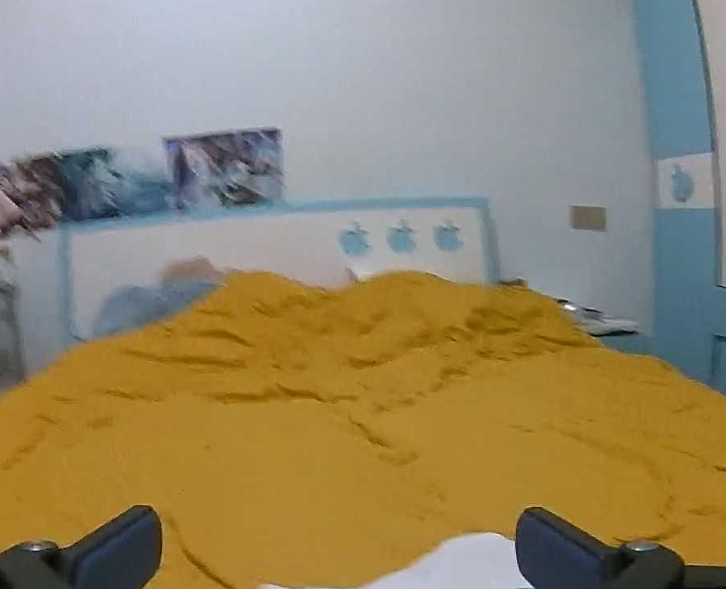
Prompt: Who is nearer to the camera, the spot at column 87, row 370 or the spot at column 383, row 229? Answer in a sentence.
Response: The nearer one is the spot at column 87, row 370.

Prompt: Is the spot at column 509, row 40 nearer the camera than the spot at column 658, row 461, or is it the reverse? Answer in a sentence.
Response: The nearer one is the spot at column 658, row 461.

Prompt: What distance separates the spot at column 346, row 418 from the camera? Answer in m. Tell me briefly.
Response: Looks like 1.03 meters.

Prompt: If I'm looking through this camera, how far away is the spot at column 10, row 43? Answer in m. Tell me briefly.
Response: About 1.96 meters from the camera.

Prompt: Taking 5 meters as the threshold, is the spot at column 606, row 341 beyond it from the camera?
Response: no

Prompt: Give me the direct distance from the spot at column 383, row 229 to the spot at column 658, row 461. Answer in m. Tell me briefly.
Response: Best guess: 1.61 meters.

